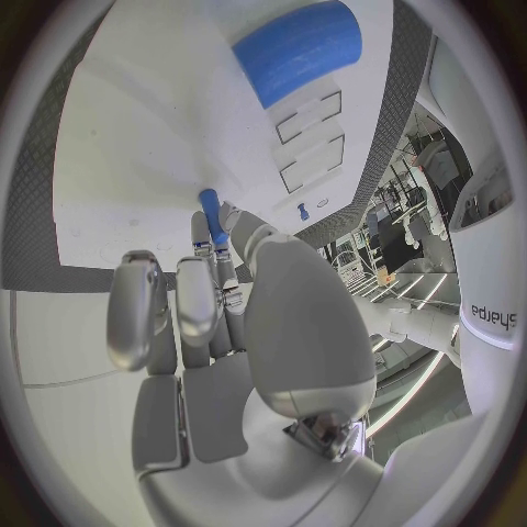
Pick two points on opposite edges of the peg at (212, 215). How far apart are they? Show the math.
Physical span ~ 4.7 cm
Opposite edges: (206, 189), (220, 244)
Span in pixels = sqrt((220 - 206)**2 + (244 - 189)**2) = 57 px
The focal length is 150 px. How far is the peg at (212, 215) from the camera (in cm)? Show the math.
Distance = focal length * physical span / span in pixels = 150 * 4.7 / 57 = 12.4 cm
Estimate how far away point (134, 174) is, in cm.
8.2
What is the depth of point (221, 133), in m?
0.091
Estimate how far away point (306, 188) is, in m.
0.185
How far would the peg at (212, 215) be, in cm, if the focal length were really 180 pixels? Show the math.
Distance = focal length * physical span / span in pixels = 180 * 4.7 / 57 = 14.8 cm
